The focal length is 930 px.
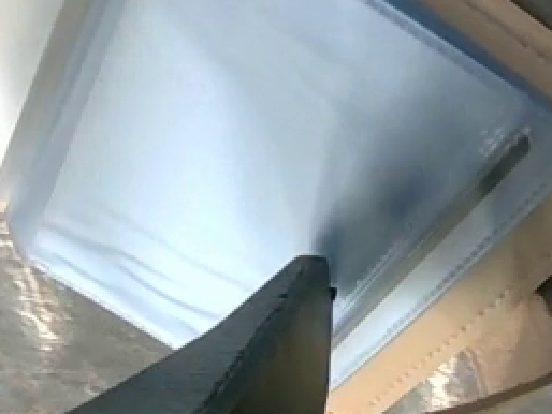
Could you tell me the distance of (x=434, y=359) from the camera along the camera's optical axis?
0.537 feet

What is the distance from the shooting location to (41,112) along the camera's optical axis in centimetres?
16.8

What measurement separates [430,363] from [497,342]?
13 millimetres

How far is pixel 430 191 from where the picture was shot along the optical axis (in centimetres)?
13.9

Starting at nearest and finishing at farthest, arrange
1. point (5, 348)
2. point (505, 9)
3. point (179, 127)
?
1. point (505, 9)
2. point (179, 127)
3. point (5, 348)

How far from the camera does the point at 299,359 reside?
11.5 cm

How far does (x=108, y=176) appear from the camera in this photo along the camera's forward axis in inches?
6.60

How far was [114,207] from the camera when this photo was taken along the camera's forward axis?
0.17 m

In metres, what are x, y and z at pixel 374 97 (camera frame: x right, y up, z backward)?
(0.015, 0.016, -0.134)

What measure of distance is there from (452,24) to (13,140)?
0.09m

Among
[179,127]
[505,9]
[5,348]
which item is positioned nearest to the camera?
[505,9]

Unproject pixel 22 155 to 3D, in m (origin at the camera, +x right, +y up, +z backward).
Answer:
(-0.044, 0.009, -0.177)

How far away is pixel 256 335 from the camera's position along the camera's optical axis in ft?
0.35

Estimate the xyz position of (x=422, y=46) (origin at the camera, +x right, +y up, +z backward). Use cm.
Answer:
(2.0, 2.2, -12.6)

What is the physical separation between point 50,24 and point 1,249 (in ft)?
0.24

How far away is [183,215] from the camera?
6.47 inches

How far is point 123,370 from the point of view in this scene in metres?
0.22

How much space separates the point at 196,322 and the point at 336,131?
0.187 feet

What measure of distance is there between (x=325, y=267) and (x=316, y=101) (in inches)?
0.97

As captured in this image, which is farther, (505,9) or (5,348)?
(5,348)

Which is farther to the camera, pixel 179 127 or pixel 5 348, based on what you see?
pixel 5 348

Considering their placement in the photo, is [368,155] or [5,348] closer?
[368,155]
